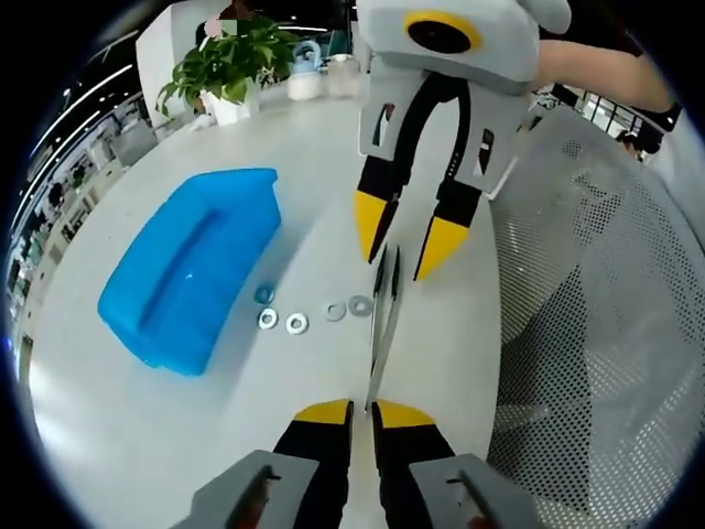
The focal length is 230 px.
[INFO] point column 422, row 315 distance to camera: 6.1 inches.
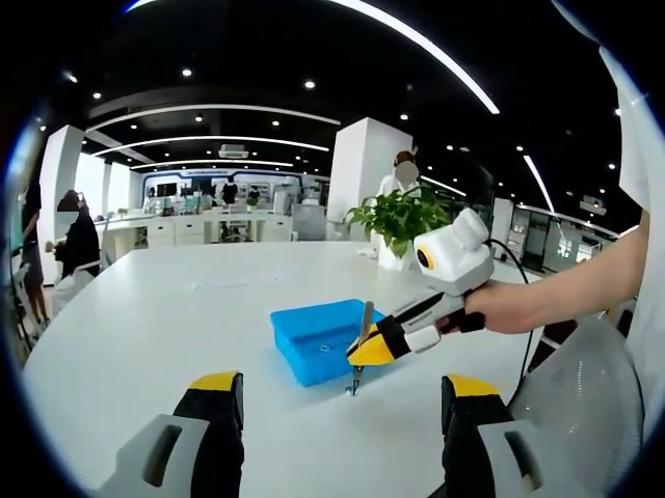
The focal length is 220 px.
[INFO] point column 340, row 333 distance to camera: 14.8 inches.
